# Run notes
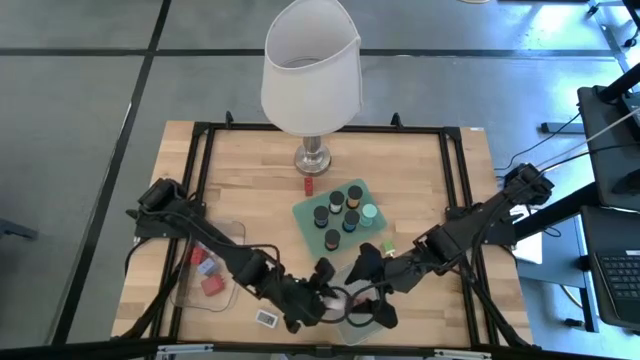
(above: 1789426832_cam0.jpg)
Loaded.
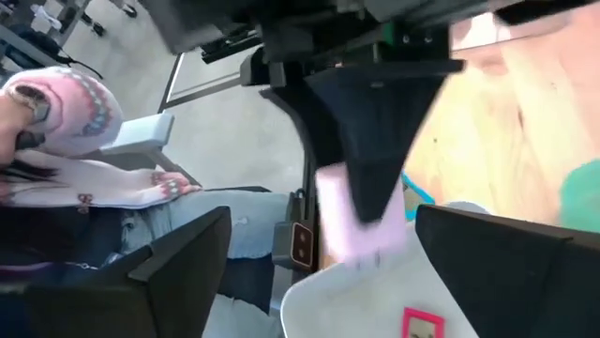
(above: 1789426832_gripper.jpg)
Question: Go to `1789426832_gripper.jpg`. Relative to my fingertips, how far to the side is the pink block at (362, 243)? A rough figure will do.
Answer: 22 millimetres to the right

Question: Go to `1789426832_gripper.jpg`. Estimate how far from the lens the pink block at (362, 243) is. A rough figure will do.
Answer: ~159 millimetres

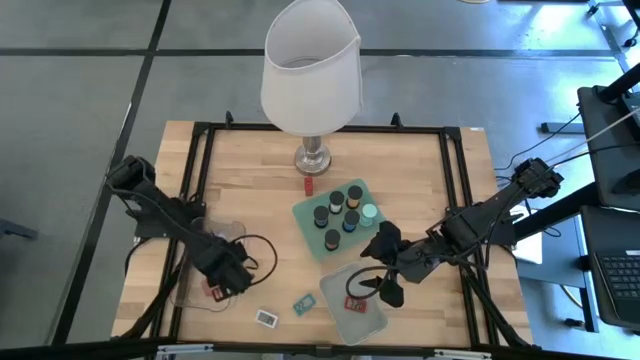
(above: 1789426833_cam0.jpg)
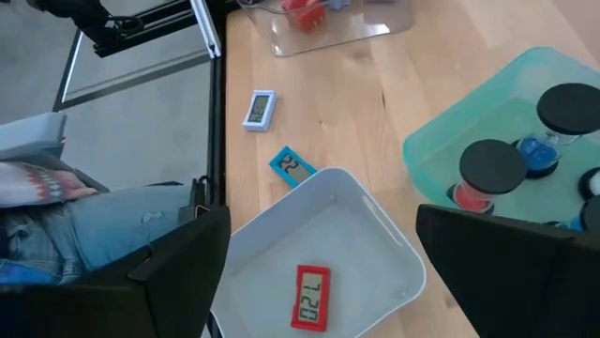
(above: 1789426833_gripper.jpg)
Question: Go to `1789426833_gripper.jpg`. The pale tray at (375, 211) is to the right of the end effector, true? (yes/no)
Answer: Yes

